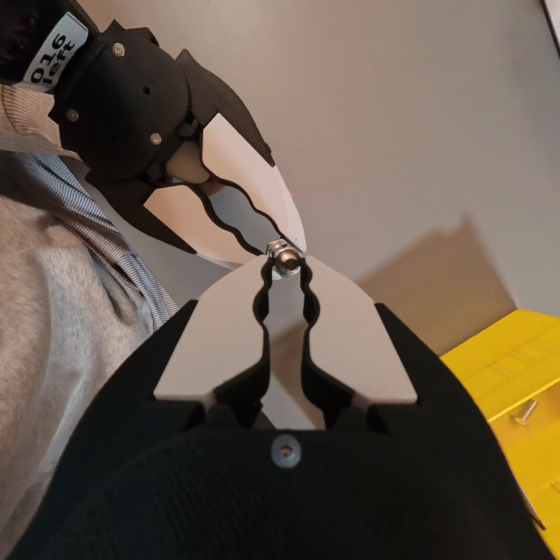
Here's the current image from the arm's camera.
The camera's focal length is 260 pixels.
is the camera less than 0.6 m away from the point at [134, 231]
yes
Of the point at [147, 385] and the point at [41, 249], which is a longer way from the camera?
the point at [41, 249]
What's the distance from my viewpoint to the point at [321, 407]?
0.076 m
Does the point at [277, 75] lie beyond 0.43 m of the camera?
no
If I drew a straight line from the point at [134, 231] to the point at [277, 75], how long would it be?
0.211 m
